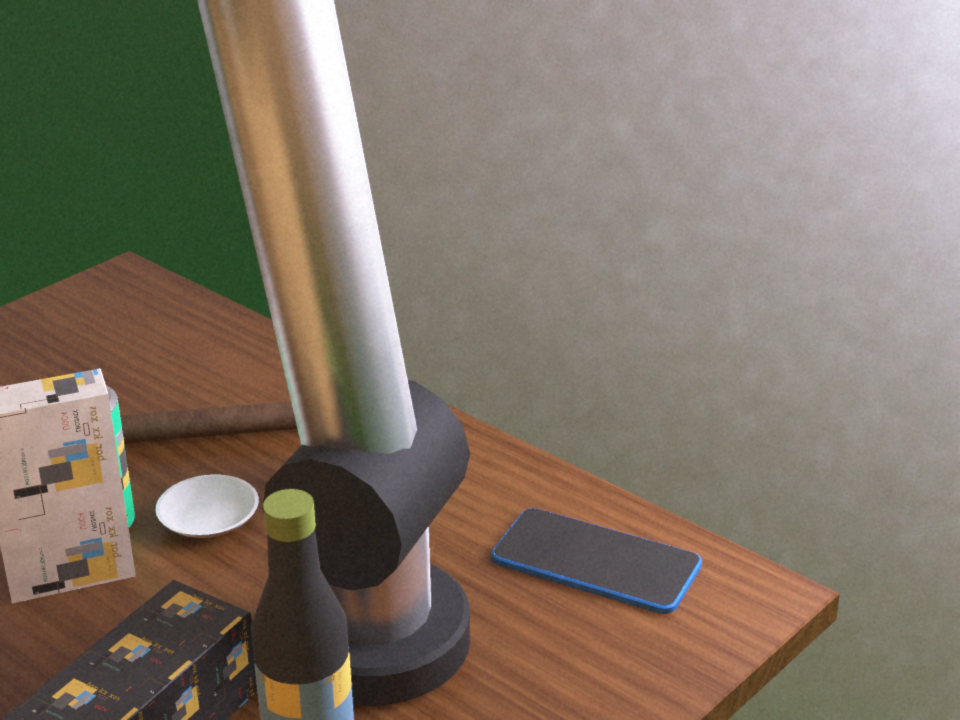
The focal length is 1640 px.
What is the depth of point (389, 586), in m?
1.143
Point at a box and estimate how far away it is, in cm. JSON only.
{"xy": [60, 487], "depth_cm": 122.8}
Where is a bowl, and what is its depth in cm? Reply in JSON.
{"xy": [207, 505], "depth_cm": 136.5}
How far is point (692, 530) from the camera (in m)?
1.335
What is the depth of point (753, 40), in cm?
149.7
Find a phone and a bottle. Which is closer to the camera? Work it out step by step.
Phone: at (598, 560), depth ~ 128.9 cm
Bottle: at (299, 622), depth ~ 99.9 cm
Depths: 99.9 < 128.9
Closer: bottle
